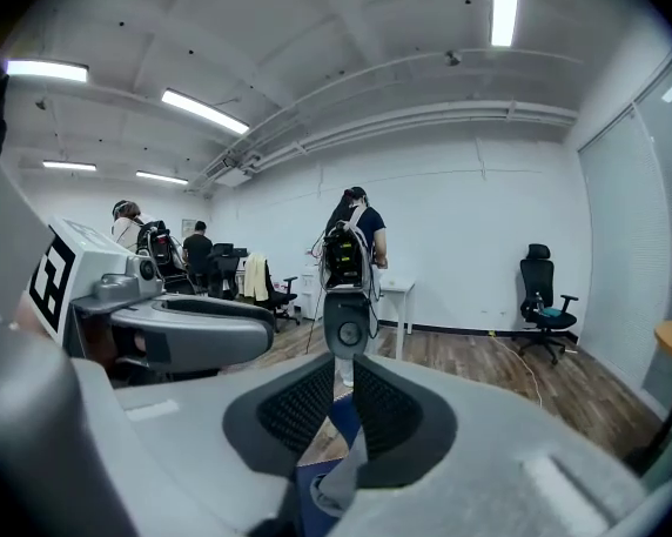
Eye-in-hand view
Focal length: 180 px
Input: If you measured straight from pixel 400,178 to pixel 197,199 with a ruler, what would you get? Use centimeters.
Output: ~558 centimeters
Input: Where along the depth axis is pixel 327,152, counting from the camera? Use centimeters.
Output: 280 centimeters or so.
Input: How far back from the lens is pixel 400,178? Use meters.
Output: That's 2.23 meters.
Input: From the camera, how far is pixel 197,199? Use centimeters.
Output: About 444 centimeters from the camera.
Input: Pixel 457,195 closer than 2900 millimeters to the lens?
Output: Yes
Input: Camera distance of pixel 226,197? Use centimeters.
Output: Somewhere near 446 centimeters.
